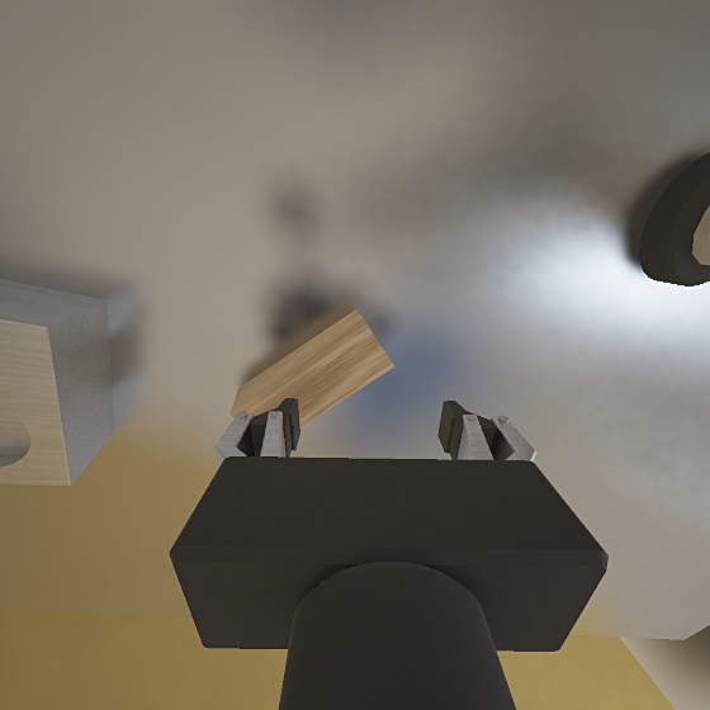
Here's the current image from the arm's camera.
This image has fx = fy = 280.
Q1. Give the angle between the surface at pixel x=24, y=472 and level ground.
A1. about 0 degrees

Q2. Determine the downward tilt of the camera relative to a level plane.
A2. about 61 degrees

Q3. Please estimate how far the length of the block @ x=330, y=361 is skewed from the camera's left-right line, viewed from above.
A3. about 32 degrees

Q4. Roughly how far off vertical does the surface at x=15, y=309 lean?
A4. about 0 degrees

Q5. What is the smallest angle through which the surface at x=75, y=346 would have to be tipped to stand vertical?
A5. about 0 degrees

